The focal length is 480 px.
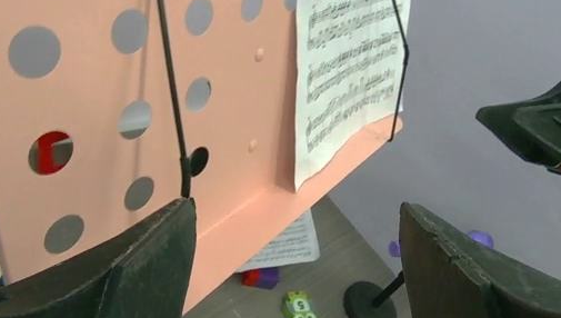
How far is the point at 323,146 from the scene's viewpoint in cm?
39.5

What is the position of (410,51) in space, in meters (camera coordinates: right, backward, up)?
(0.257, -0.932, 0.212)

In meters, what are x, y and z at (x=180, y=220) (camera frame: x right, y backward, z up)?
(-0.026, -0.127, -0.016)

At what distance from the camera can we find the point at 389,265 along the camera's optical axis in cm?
105.4

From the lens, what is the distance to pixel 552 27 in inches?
29.49

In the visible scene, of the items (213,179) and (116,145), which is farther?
(213,179)

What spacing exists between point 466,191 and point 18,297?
3.090ft

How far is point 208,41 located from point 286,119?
0.105 m

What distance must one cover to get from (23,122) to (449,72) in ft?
2.745

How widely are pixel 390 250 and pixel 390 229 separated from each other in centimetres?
4.6

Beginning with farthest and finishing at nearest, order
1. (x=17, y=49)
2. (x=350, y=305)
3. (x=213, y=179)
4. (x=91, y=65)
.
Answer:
1. (x=350, y=305)
2. (x=213, y=179)
3. (x=91, y=65)
4. (x=17, y=49)

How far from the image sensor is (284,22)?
29.9cm

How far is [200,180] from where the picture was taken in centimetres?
28.4

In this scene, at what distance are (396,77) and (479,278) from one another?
437 millimetres

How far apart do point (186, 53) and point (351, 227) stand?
0.899 meters

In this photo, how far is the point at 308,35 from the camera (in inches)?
12.73

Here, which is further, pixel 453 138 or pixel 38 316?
pixel 453 138

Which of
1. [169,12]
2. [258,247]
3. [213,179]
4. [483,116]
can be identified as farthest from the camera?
[483,116]

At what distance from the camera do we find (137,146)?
232 mm

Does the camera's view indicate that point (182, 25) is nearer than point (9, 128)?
No

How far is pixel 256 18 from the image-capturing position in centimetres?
27.4

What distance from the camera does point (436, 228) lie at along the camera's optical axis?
10.9cm

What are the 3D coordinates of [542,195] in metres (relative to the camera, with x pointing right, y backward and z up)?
(0.463, -0.823, -0.064)
